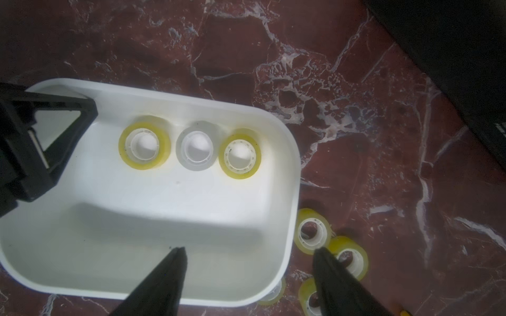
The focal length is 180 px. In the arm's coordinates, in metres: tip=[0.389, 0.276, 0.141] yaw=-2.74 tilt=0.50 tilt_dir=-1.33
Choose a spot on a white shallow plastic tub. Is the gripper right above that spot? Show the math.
White shallow plastic tub: pixel (85, 241)
Spot straight below the gripper: (241, 203)
Offset right in the image ≈ -0.162 m
Offset up in the image ≈ -0.031 m
Image right, in the arm's axes = (cos(yaw), sin(yaw)) = (cos(-2.74), sin(-2.74)) = (-0.920, -0.391)
Image up, in the arm's axes = (-sin(yaw), cos(yaw)) = (0.391, -0.920)
Move = offset right * image right + offset up * image up = -0.162 * (-0.920, -0.391) + (-0.031) * (0.391, -0.920) = (0.137, 0.092) m
Goal = tip + move = (0.389, 0.276) + (0.137, 0.092) = (0.526, 0.368) m
Length of the move = sqrt(0.137^2 + 0.092^2) = 0.165 m
Lined up (within 0.02 m)? 0.165 >= 0.02, so no
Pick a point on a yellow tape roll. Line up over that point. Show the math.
Yellow tape roll: pixel (306, 216)
Spot straight below the gripper: (241, 203)
Offset right in the image ≈ 0.078 m
Offset up in the image ≈ -0.011 m
Image right, in the arm's axes = (cos(yaw), sin(yaw)) = (cos(-2.74), sin(-2.74)) = (-0.920, -0.391)
Image up, in the arm's axes = (-sin(yaw), cos(yaw)) = (0.391, -0.920)
Move = offset right * image right + offset up * image up = 0.078 * (-0.920, -0.391) + (-0.011) * (0.391, -0.920) = (-0.076, -0.020) m
Goal = tip + move = (0.389, 0.276) + (-0.076, -0.020) = (0.313, 0.256) m
Length of the move = sqrt((-0.076)^2 + (-0.020)^2) = 0.079 m
Lined up before moving (within 0.02 m)? 0.079 >= 0.02, so no
